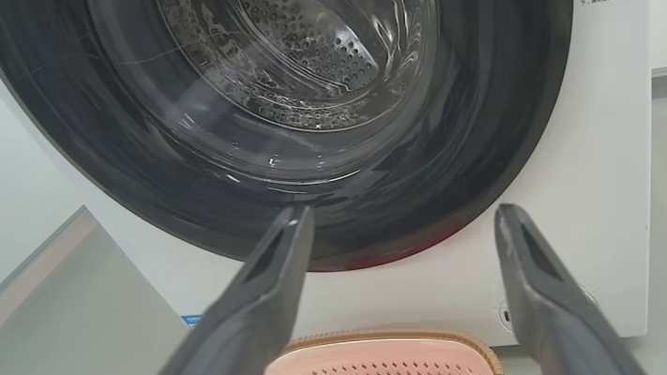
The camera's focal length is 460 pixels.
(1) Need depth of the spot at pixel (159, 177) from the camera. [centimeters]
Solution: Approx. 51.4 cm.
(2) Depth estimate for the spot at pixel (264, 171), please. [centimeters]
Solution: Approx. 49.9 cm.
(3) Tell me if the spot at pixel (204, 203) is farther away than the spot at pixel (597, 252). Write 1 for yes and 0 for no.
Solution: 1
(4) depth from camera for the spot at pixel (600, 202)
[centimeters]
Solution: Approx. 41.0 cm.
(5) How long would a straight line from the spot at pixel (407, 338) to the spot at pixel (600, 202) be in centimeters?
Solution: Approx. 24.5 cm.
